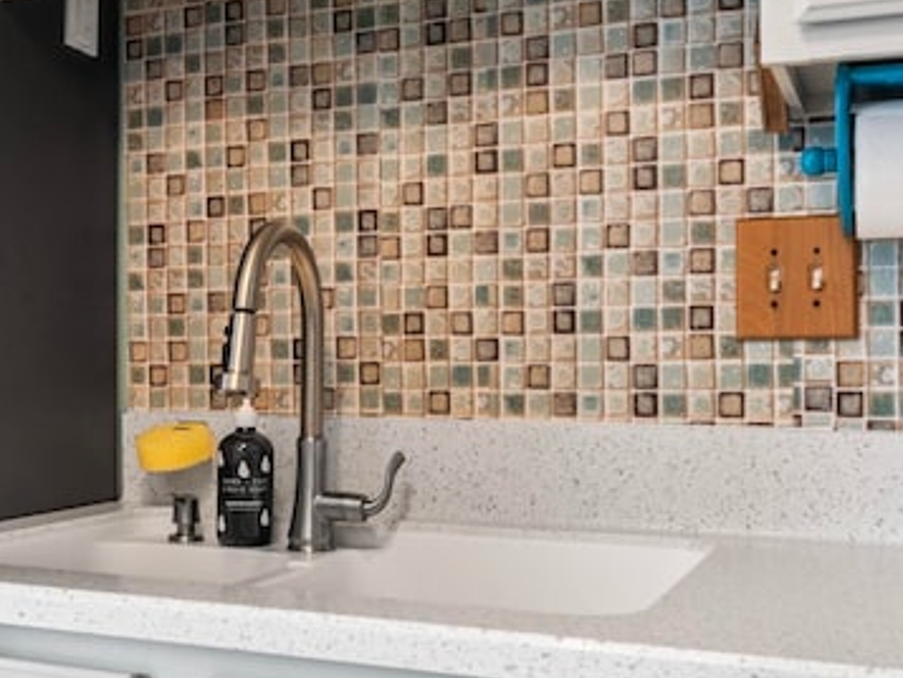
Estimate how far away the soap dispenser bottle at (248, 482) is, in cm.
161.6
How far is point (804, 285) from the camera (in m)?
1.453
